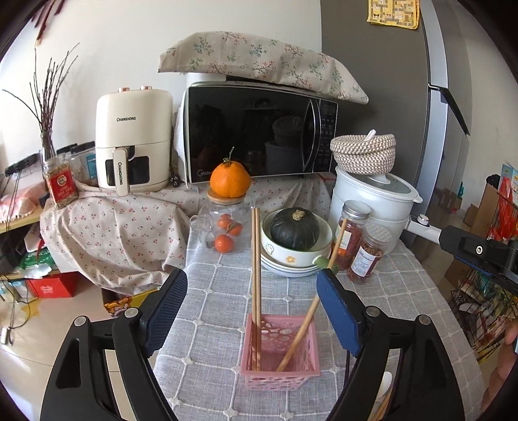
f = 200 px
- Find the true width of the dark green pumpkin.
- Something like 9.8 centimeters.
- Say the depth of the chopstick near (301, 334).
- 19.5 centimeters from the camera.
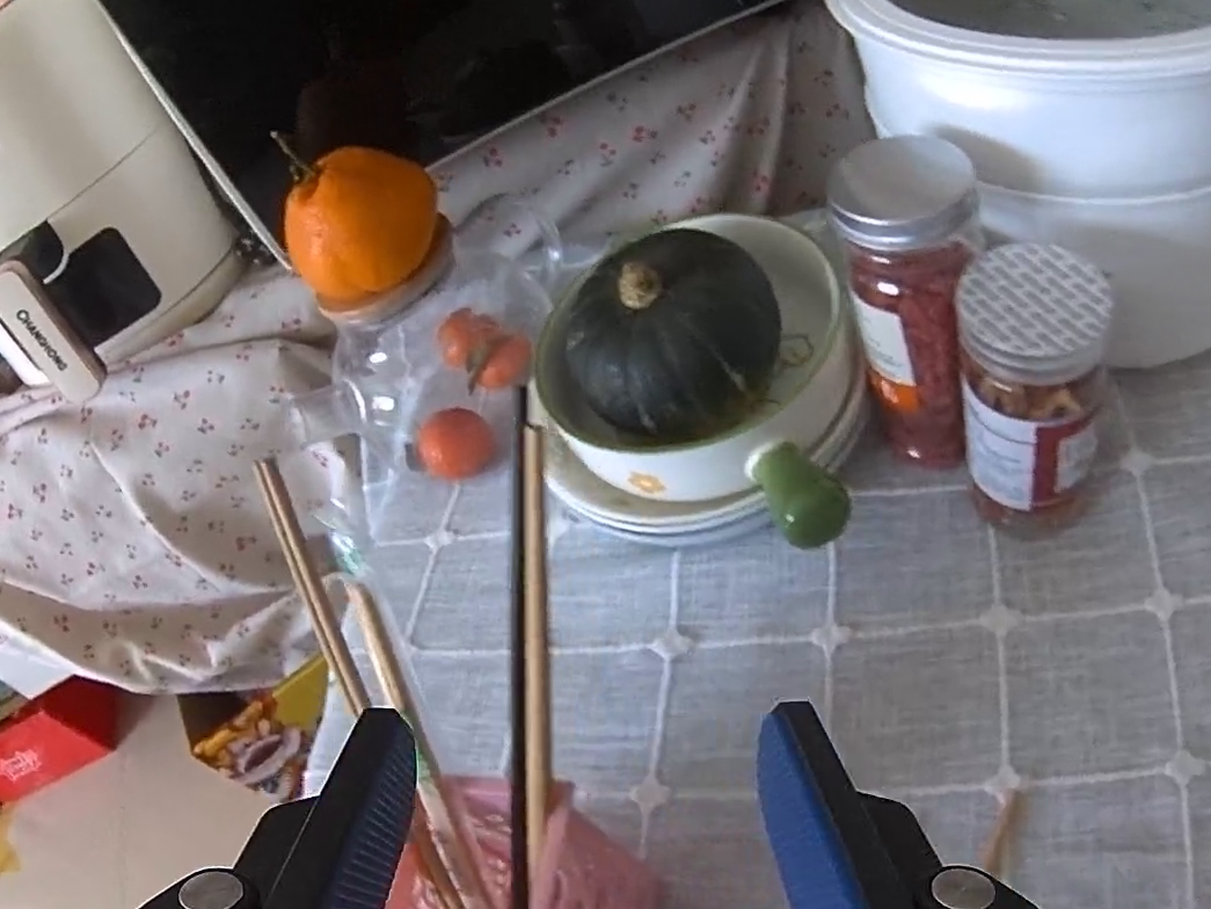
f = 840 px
- Find the true width of the green squash.
- Something like 9.6 centimeters.
- Say the depth of the holder.
- 25.5 centimeters from the camera.
